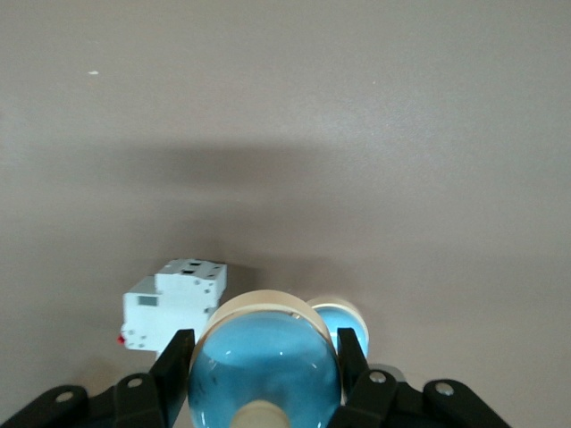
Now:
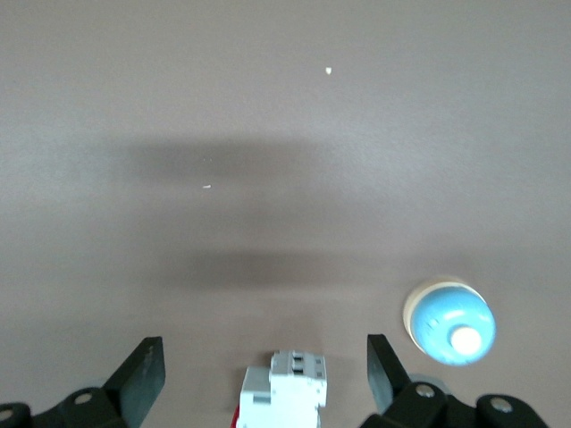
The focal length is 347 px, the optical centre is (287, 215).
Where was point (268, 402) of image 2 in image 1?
[154, 304]
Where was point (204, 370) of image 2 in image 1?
[99, 279]
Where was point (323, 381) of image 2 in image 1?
[212, 282]
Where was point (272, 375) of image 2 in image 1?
[158, 275]
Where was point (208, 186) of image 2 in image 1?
[95, 72]
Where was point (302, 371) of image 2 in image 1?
[192, 272]
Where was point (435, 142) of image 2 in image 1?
[338, 24]
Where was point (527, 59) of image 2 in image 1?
out of view
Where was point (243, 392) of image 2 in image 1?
[129, 294]
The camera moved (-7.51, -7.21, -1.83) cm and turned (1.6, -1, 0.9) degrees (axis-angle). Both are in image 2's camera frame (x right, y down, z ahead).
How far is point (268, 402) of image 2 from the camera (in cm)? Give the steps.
Match in image 1: (154, 304)
Lens distortion: small
With the camera's turn undone = (154, 304) rotated by (-1.6, 1, -0.9) degrees = (161, 316)
Parallax in x = 161 - 268 = -107 px
Pixels from centre = 161 - 287 = -126 px
Depth = (focal length × move right - pixels from centre × move ahead) / parallax = (347 × (-7.51) - (-126) × (-1.83)) / (-107) = (-2605.97 - 230.58) / (-107) = -2836.55 / (-107) = 26.5 cm
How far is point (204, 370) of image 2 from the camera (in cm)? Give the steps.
Match in image 1: (99, 279)
Lens distortion: small
With the camera's turn undone = (99, 279) rotated by (-1.6, 1, -0.9) degrees = (107, 291)
Parallax in x = 107 - 204 = -97 px
Pixels from centre = 107 - 287 = -180 px
Depth = (focal length × move right - pixels from centre × move ahead) / parallax = (347 × (-7.51) - (-180) × (-1.83)) / (-97) = (-2605.97 - 329.4) / (-97) = -2935.37 / (-97) = 30.3 cm
